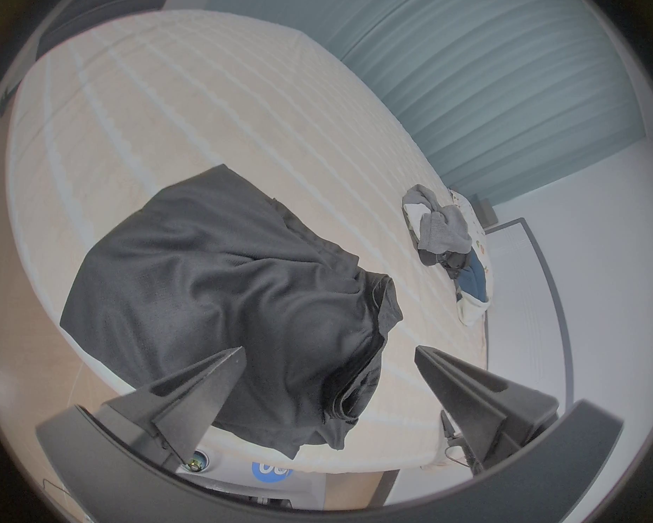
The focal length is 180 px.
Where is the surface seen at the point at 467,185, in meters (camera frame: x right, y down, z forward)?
(1.243, -0.671, 1.280)

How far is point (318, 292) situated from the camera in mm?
191

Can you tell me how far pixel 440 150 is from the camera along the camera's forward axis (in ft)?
3.77

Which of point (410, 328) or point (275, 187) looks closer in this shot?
point (275, 187)

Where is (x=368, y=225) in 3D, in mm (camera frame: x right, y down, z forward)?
(73, -63, 313)

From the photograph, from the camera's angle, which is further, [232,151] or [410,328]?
[410,328]

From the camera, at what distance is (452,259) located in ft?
1.55

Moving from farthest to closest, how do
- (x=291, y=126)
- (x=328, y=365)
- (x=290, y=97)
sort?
1. (x=290, y=97)
2. (x=291, y=126)
3. (x=328, y=365)

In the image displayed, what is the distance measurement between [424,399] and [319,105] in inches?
27.54

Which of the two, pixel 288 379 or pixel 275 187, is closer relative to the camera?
pixel 288 379

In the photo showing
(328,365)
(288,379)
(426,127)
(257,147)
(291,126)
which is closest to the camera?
(288,379)

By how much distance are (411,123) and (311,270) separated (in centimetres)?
150.5

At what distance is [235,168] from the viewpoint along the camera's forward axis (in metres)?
0.19

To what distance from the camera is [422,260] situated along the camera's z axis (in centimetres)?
41.6

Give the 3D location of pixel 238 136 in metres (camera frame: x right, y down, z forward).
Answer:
(-0.118, -0.167, 0.200)

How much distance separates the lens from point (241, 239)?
159 mm

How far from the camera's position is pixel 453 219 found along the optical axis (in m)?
0.40

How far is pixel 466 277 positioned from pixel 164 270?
2.343ft

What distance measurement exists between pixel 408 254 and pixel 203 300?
37.8 centimetres

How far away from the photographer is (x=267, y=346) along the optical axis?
0.488 feet

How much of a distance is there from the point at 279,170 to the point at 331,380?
0.26 metres

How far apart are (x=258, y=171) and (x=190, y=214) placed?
0.344 feet

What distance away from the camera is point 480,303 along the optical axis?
1.514 ft
